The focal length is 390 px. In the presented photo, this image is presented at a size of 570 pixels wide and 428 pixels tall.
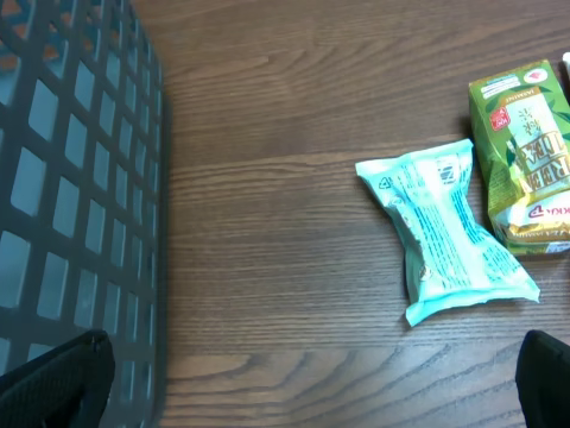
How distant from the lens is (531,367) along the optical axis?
78mm

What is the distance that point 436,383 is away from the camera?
243mm

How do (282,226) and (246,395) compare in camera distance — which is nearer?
(246,395)

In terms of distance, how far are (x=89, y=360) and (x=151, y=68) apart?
0.30 m

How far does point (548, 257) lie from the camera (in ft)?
0.85

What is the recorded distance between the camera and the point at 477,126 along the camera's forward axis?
0.28 m

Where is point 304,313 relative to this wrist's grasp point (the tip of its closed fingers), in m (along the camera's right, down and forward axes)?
(0.010, 0.038, 0.185)

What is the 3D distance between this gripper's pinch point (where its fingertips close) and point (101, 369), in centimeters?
4.6

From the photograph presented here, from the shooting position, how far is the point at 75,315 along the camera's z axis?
0.569 ft

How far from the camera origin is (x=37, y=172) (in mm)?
163

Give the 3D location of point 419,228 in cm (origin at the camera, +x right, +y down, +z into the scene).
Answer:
(9.0, 1.0, 25.2)

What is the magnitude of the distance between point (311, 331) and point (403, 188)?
0.396ft

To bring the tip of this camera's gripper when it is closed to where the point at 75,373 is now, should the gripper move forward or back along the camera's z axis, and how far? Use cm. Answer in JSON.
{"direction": "back", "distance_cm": 1.8}

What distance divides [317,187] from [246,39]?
0.20 metres

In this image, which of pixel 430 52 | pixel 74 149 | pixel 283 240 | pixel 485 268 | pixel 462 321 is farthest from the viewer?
pixel 430 52

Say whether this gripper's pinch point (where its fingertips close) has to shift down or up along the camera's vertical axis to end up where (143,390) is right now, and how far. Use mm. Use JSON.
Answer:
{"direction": "down", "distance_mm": 69}

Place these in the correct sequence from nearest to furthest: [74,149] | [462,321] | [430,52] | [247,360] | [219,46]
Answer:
[74,149] < [462,321] < [247,360] < [430,52] < [219,46]

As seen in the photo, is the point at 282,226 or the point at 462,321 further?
the point at 282,226

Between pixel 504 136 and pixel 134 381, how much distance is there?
0.28 m

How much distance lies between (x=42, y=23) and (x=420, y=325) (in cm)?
27.3

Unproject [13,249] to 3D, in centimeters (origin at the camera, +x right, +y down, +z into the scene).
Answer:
(-9.8, 1.3, 14.4)

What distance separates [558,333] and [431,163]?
0.14 metres

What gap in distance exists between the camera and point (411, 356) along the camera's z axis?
25.3cm

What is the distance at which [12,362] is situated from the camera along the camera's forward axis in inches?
5.30

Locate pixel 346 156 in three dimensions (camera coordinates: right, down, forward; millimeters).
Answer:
(52, -49, 327)

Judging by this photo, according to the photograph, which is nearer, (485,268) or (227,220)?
(485,268)

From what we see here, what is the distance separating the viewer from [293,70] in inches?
14.91
